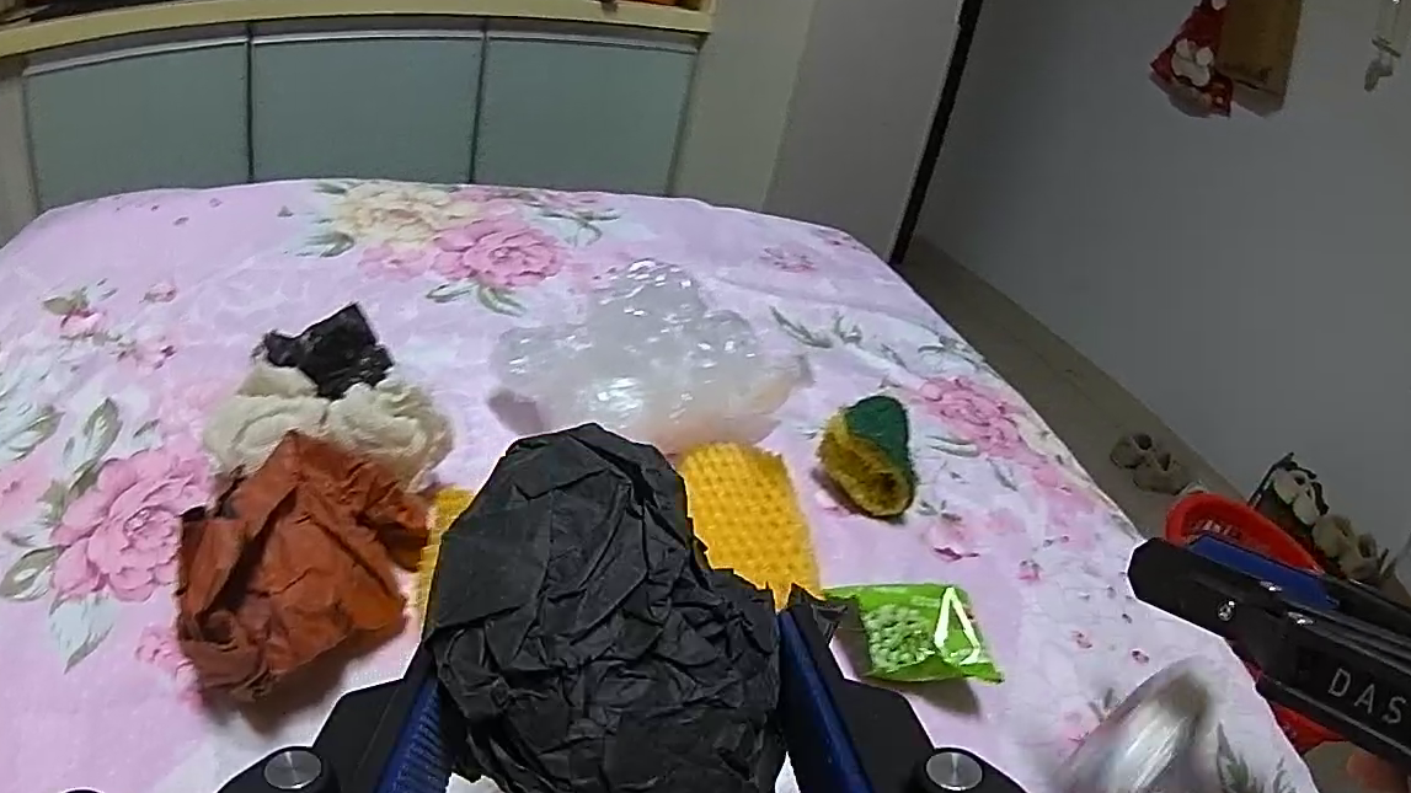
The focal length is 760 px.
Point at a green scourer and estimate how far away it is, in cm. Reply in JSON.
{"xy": [870, 456], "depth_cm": 30.3}
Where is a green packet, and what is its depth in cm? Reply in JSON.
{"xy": [925, 635], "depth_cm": 23.7}
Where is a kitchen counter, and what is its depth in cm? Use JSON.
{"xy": [370, 3], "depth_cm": 93.5}
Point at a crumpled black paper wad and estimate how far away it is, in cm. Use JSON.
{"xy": [618, 708], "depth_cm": 9.2}
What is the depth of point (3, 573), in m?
0.206
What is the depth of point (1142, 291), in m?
1.766
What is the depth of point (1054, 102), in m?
1.871
